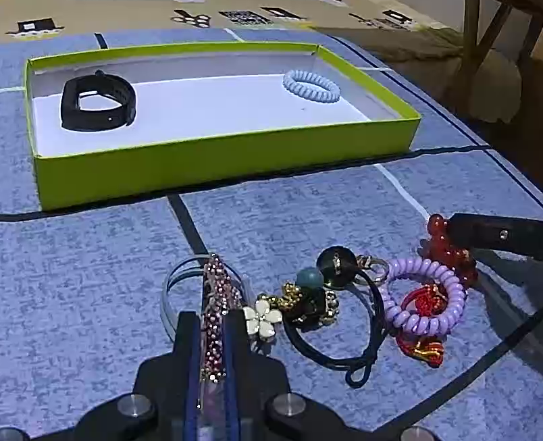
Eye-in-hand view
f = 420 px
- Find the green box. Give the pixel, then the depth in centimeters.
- (215, 150), 22.5 cm
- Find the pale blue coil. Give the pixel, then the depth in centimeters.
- (311, 84), 38.7 cm
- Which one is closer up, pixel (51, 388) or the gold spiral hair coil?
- I don't see any gold spiral hair coil in this image.
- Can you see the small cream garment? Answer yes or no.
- No.
